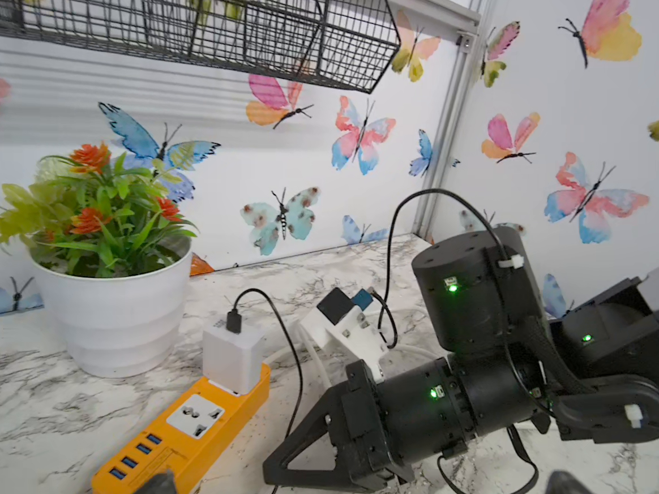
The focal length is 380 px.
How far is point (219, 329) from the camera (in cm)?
33.2
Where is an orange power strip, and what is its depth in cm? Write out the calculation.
Position in the image: (184, 440)
Edge pixels: (159, 415), (207, 469)
Size in pixels = √((207 - 159)² + (469 - 415)²) = 72 px
Physical size ≈ 5.6 cm
Distance = focal length · physical size / size in pixels = 380 · 5.6 / 72 = 29.6 cm
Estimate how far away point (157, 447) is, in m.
0.283
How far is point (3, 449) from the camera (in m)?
0.287
